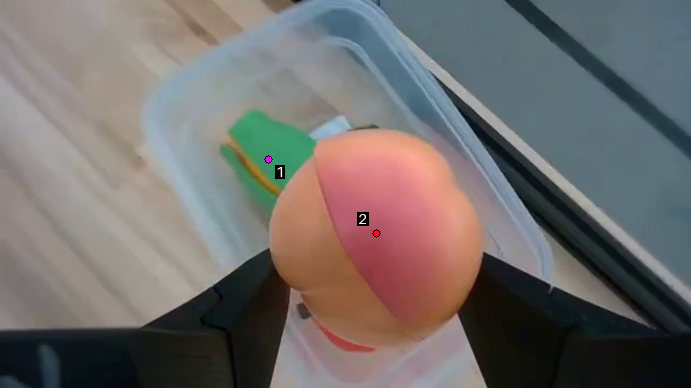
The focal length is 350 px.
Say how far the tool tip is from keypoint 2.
~4 cm
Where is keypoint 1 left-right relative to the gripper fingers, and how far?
5 cm left
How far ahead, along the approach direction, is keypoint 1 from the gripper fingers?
~9 cm
